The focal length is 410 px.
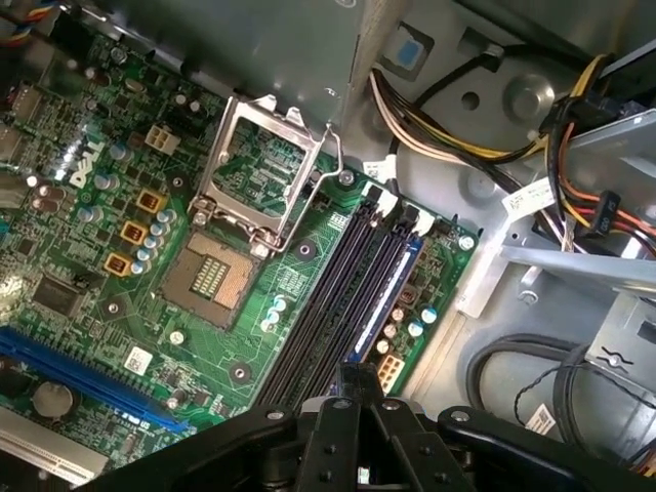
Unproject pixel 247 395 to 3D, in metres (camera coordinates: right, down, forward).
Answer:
(-0.044, 0.078, 0.218)

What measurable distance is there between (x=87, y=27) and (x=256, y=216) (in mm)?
128

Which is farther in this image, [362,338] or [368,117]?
[368,117]

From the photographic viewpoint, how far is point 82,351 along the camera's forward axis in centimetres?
21.4

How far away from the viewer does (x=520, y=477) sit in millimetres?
93

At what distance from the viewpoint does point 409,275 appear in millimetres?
197

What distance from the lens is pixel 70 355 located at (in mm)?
214

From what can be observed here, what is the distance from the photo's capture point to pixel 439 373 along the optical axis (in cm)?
23.5

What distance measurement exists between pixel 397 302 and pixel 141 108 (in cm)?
16.5

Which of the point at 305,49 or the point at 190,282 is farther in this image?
the point at 190,282

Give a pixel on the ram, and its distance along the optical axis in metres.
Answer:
[381, 308], 0.192 metres

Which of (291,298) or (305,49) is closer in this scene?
(305,49)

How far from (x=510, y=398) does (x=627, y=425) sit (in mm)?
73

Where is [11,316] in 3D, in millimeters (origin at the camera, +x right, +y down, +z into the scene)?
(-168, 35, 212)

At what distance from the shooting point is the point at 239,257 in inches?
8.28

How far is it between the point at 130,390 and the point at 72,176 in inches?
4.56

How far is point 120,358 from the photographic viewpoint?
0.214 m

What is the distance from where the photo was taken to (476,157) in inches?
8.42
